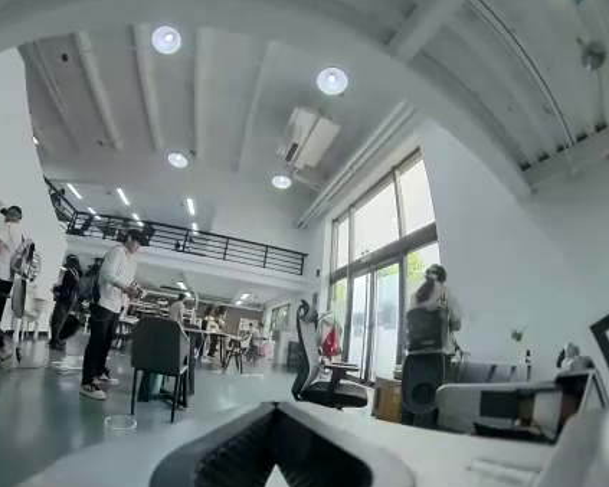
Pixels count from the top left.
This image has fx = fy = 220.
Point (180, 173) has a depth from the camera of 21.1 ft.
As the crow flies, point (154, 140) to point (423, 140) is 22.7 ft.
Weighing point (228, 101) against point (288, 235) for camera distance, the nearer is point (228, 101).
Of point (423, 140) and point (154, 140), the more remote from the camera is point (154, 140).
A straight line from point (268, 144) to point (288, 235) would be 9.2 ft long.
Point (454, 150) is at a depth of 9.4 ft.
